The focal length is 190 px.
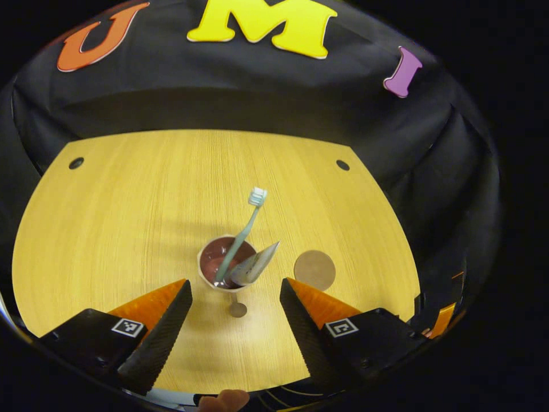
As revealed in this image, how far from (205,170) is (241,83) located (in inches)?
11.14

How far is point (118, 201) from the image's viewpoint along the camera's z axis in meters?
0.28

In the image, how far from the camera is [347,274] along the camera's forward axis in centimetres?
33.7

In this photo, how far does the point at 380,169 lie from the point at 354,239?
1.499 ft

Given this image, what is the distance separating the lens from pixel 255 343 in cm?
20.9

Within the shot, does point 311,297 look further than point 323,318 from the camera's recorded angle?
Yes

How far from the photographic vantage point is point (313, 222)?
0.39 meters

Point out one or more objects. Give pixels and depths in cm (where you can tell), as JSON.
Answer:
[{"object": "coaster", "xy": [314, 270], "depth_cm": 32.2}, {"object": "cup", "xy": [226, 269]}, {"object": "desktop", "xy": [115, 229], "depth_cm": 24.4}]

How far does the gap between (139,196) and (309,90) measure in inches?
21.32

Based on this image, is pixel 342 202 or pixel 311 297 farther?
pixel 342 202

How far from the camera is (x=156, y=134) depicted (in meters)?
0.43

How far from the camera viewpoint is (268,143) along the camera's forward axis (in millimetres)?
539

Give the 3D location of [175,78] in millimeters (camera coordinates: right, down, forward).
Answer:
(-224, -376, 305)

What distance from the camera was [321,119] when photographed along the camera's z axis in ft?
1.73

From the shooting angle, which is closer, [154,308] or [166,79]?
[154,308]

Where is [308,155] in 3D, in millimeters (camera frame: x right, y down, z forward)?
(113, -179, 559)

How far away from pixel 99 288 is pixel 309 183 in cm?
53.3

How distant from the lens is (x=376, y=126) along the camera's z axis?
0.54 meters
